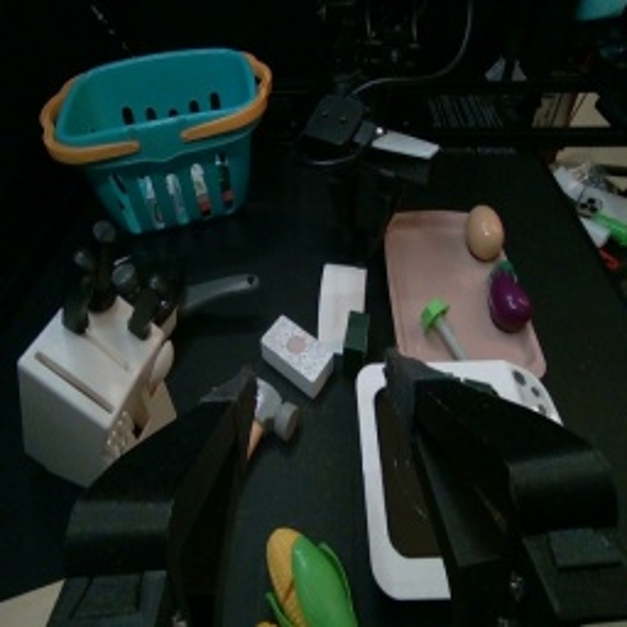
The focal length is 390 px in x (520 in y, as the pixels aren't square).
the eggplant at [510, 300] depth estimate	0.395 m
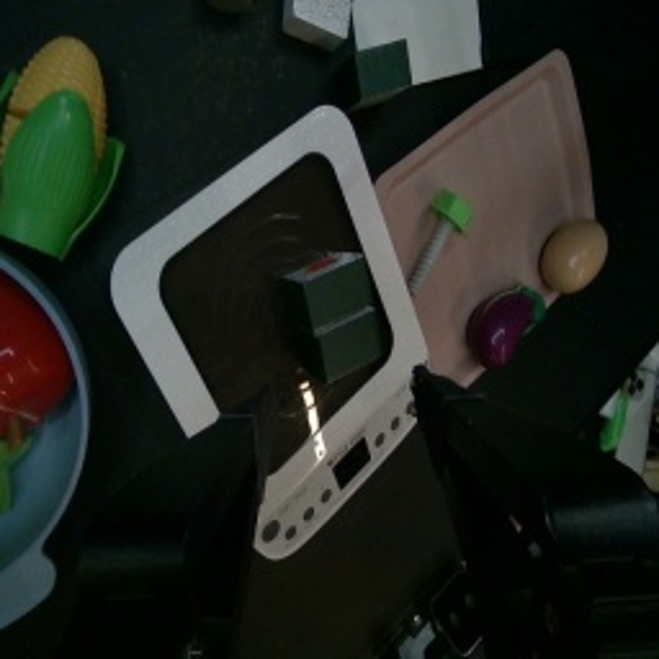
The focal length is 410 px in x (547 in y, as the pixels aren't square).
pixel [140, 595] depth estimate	0.069 m
